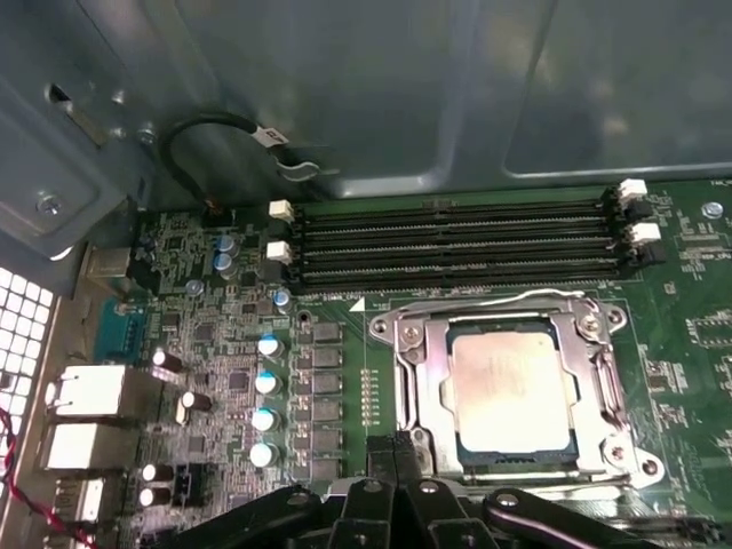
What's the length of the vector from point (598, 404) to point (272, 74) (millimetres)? 162
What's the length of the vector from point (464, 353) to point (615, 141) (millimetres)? 105
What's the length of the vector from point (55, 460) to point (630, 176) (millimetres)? 251
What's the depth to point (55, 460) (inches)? 5.9
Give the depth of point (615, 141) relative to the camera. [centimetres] 18.1
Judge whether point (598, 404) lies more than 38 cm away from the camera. No.
